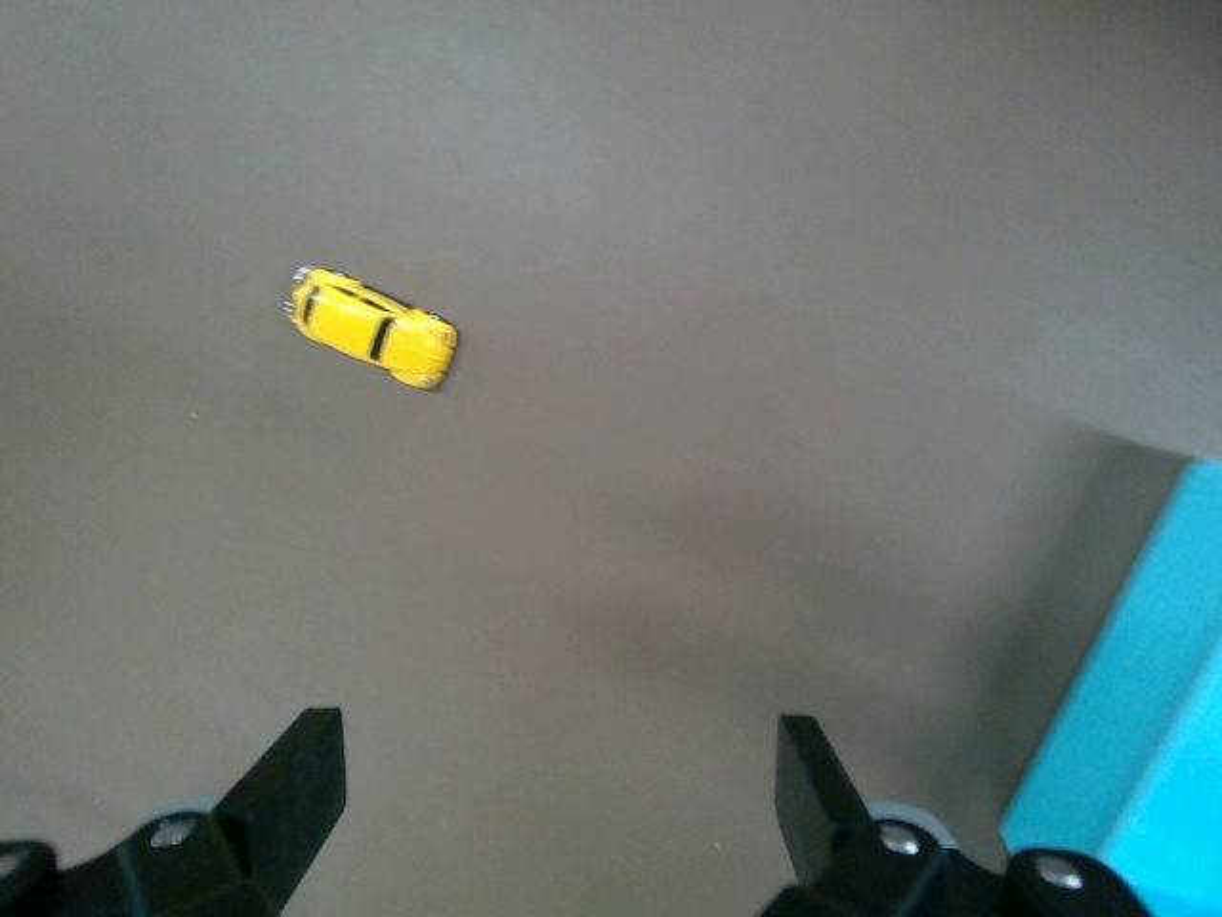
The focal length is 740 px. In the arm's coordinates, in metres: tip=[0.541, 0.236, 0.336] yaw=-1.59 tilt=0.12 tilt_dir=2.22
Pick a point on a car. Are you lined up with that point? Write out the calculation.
Car: at (340, 314)
Where the gripper would land: (641, 455)
Offset right in the image ≈ -0.184 m
Offset up in the image ≈ 0.094 m
Image right, in the arm's axes = (cos(yaw), sin(yaw)) = (cos(-1.59), sin(-1.59)) = (-0.019, -1.000)
Image up, in the arm's axes = (-sin(yaw), cos(yaw)) = (1.000, -0.019)
Move = offset right * image right + offset up * image up = -0.184 * (-0.019, -1.000) + 0.094 * (1.000, -0.019) = (0.097, 0.182) m
Goal = tip + move = (0.541, 0.236) + (0.097, 0.182) = (0.638, 0.418) m
Distance to move = sqrt(0.097^2 + 0.182^2) = 0.206 m
Lined up (within 0.02 m)? 0.206 >= 0.02, so no
